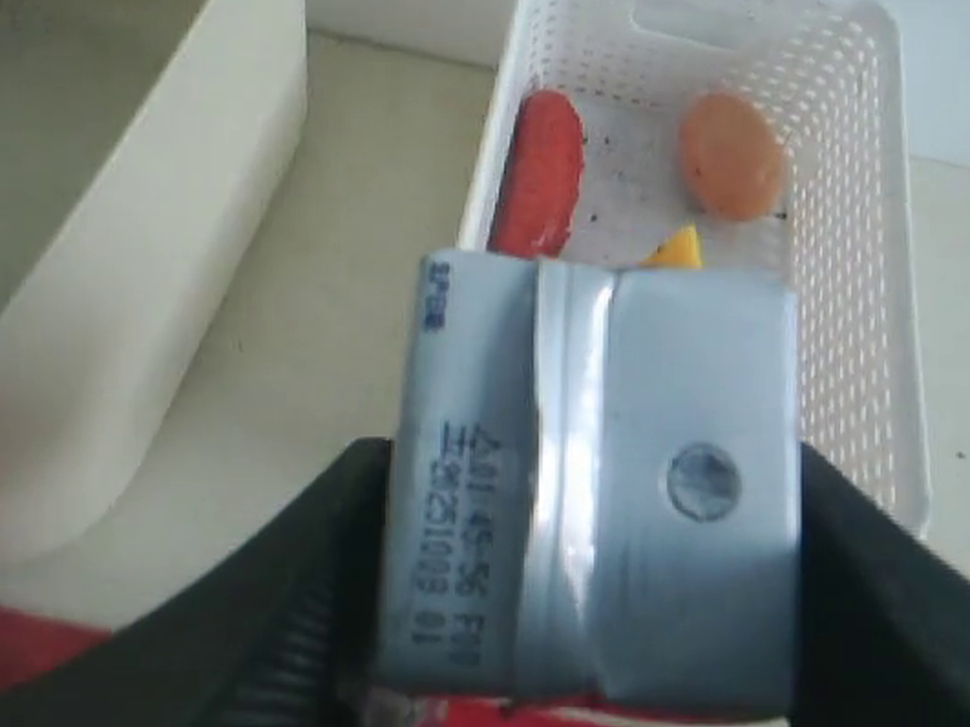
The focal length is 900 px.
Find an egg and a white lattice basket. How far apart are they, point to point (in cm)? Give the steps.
Egg: pixel (735, 167), depth ≈ 37.2 cm
White lattice basket: pixel (629, 24), depth ≈ 37.4 cm
Difference in the image plane ≈ 7.4 cm
Depth difference = 37.4 − 37.2 = 0.2 cm
Straight-line distance = √(difference in the image plane² + depth difference²) = √(7.4² + 0.2²) = 7.4 cm
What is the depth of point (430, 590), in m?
0.09
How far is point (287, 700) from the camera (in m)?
0.07
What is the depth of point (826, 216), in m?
0.36
